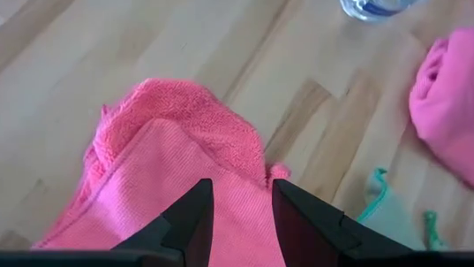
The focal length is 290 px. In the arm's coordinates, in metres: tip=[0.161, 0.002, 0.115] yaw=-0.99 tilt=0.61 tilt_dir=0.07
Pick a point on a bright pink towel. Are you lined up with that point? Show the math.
Bright pink towel: at (454, 96)
Going straight down, the gripper lands at: (179, 191)
Offset right in the picture ≈ 0.280 m
Offset up in the picture ≈ 0.097 m
Picture right, in the arm's axes = (cos(yaw), sin(yaw)) = (cos(-0.99), sin(-0.99)) = (0.549, -0.836)
Picture up, in the arm's axes = (-sin(yaw), cos(yaw)) = (0.836, 0.549)
Move = offset right · picture right + offset up · picture up = 0.280 · (0.549, -0.836) + 0.097 · (0.836, 0.549) = (0.235, -0.181) m
New position = tip + move = (0.161, 0.002) + (0.235, -0.181) = (0.396, -0.179) m
Distance to move = √(0.235² + (-0.181)²) = 0.297 m
Lined up (within 0.02 m)? 0.297 ≥ 0.02, so no
